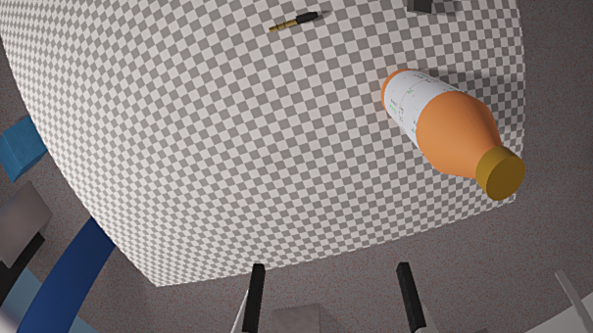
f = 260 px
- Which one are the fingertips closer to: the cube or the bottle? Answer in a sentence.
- Comparing distances from the fingertips to the cube and to the bottle, the shorter one belongs to the bottle.
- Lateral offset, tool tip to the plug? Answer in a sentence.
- Centering the tool tip on the plug calls for a sideways translation of 1.1 inches to the left.
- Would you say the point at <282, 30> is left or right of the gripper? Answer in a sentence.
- Measured against the claw, the point at <282, 30> lies left.
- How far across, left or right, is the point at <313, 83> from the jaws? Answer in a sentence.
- The lateral move that lines the hand up with the point at <313, 83> is 0.3 inches to the left.
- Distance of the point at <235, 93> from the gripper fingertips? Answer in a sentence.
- From the end effector fingertips to the point at <235, 93> it is 9.2 inches.
